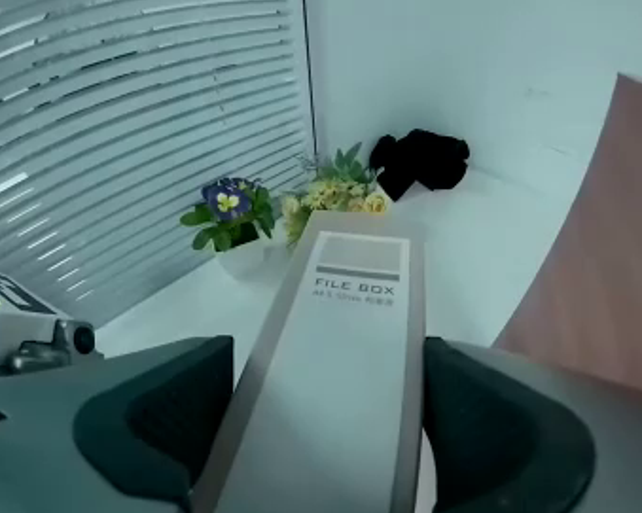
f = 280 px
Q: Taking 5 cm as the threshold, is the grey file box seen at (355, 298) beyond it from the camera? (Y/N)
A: Y
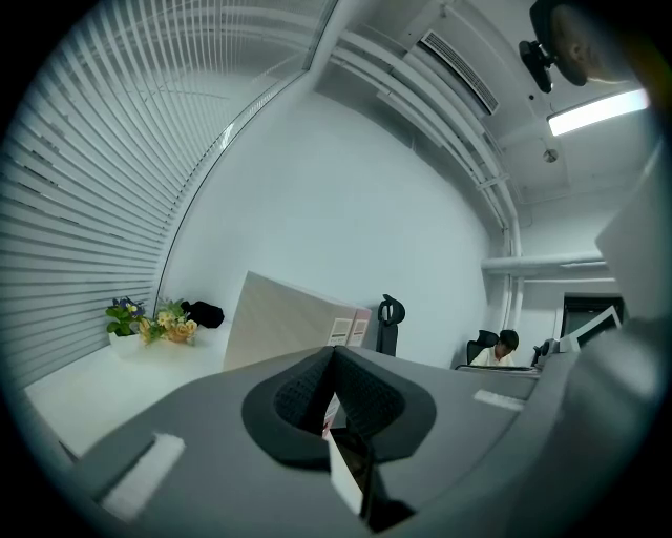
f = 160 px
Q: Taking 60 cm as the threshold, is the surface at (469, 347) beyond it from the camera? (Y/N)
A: Y
